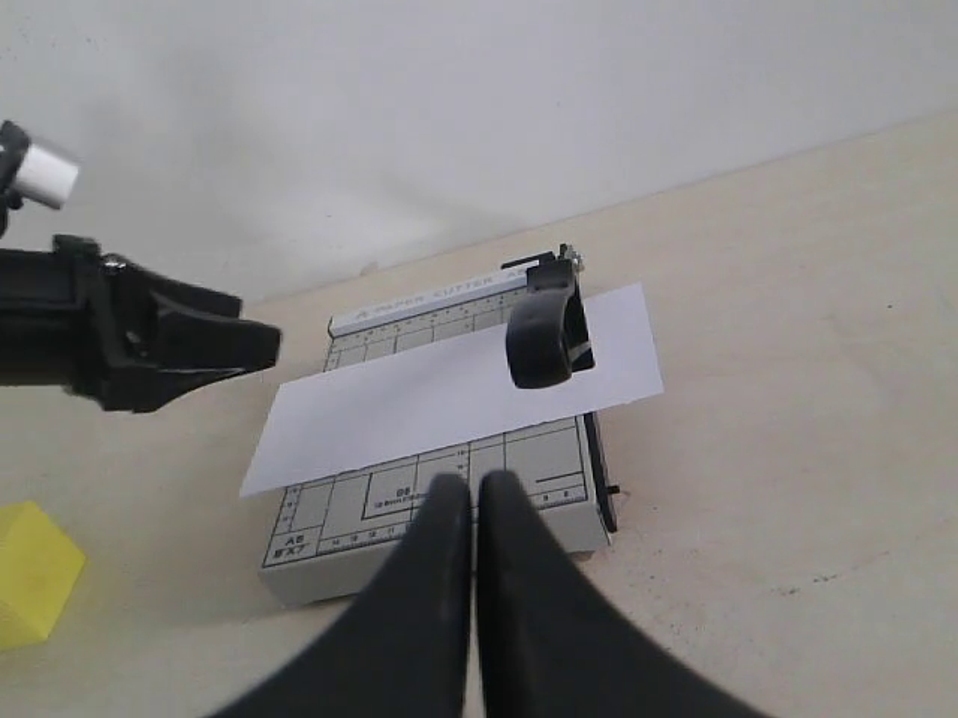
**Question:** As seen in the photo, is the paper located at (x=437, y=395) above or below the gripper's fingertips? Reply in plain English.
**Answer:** In the photo, the paper located at (x=437, y=395) is above the gripper's fingertips.

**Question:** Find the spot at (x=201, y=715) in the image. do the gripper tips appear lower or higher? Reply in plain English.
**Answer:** The gripper tips are higher in the image.

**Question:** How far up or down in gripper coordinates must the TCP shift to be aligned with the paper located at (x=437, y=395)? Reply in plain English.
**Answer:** The gripper's vertical error to the paper located at (x=437, y=395), expressed in its own frame, is 4.8 in down.

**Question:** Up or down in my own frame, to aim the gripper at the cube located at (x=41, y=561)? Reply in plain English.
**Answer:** In gripper coordinates, pointing straight at the cube located at (x=41, y=561) requires the gripper to move down.

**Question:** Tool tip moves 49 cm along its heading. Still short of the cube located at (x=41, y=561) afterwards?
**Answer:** no

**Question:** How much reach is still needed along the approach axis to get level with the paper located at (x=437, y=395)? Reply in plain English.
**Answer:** The fingertips would draw even with the paper located at (x=437, y=395) after a forward move of 11.9 in.

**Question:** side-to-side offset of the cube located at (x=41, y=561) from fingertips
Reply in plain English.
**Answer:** The sideways correction needed to align the end effector with the cube located at (x=41, y=561) is 10.3 in to the left.

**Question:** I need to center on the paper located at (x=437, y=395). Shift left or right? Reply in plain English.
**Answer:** To reach the paper located at (x=437, y=395), the hand has to go left.

